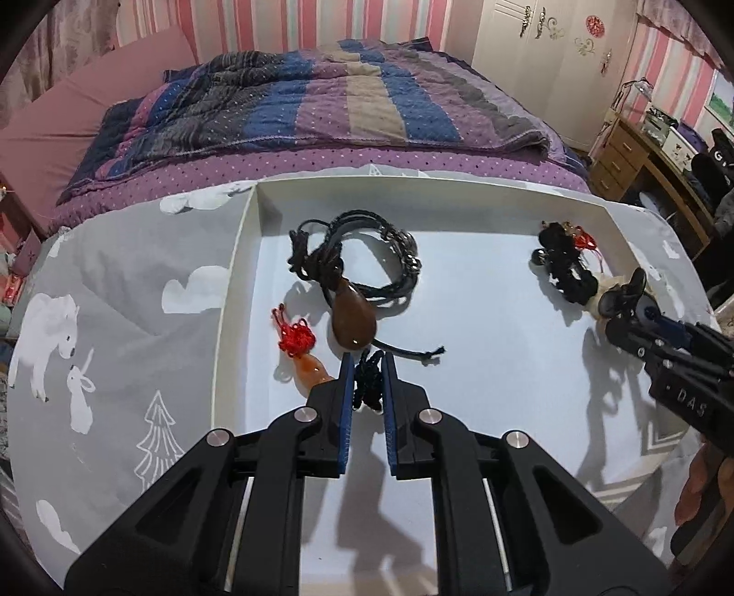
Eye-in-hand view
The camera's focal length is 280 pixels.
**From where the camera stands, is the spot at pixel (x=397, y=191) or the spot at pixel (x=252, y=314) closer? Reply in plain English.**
Of the spot at pixel (x=397, y=191) and the spot at pixel (x=252, y=314), nearest the camera position is the spot at pixel (x=252, y=314).

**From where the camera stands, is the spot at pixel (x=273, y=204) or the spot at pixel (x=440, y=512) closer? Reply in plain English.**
Of the spot at pixel (x=273, y=204) and the spot at pixel (x=440, y=512), nearest the camera position is the spot at pixel (x=440, y=512).

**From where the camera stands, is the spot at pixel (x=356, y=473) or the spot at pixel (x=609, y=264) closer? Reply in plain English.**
Of the spot at pixel (x=356, y=473) and the spot at pixel (x=609, y=264), nearest the camera position is the spot at pixel (x=356, y=473).

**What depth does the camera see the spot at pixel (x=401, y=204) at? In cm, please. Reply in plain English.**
The scene depth at the spot at pixel (x=401, y=204) is 19.9 centimeters.

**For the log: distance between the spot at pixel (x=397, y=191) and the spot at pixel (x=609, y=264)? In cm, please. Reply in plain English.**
The actual distance between the spot at pixel (x=397, y=191) and the spot at pixel (x=609, y=264) is close to 22.9 centimeters.

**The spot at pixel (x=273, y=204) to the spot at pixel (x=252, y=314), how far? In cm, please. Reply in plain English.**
A string stretched from the spot at pixel (x=273, y=204) to the spot at pixel (x=252, y=314) would measure 8.2 centimeters.

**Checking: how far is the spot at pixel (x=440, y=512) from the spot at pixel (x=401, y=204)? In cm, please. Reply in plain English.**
The Euclidean distance from the spot at pixel (x=440, y=512) to the spot at pixel (x=401, y=204) measures 19.0 centimeters.

